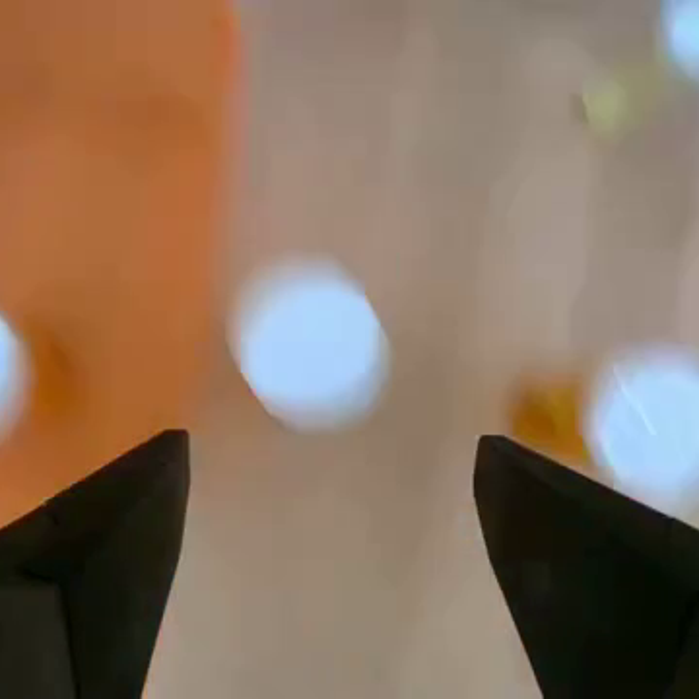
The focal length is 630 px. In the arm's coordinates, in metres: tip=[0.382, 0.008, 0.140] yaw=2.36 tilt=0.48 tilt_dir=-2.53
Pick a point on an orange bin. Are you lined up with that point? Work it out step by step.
Orange bin: pixel (6, 158)
Where the gripper would land: (273, 446)
Error right in the image ~ -0.107 m
Error up in the image ~ 0.115 m
Image right, in the arm's axes = (cos(yaw), sin(yaw)) = (cos(2.36), sin(2.36)) = (-0.710, 0.704)
Image up, in the arm's axes = (-sin(yaw), cos(yaw)) = (-0.704, -0.710)
Move = error right * image right + error up * image up = -0.107 * (-0.710, 0.704) + 0.115 * (-0.704, -0.710) = (-0.005, -0.157) m
Goal = tip + move = (0.382, 0.008) + (-0.005, -0.157) = (0.377, -0.149) m
Length of the move = sqrt((-0.005)**2 + (-0.157)**2) = 0.157 m
Lined up (within 0.02 m)? 0.157 >= 0.02, so no
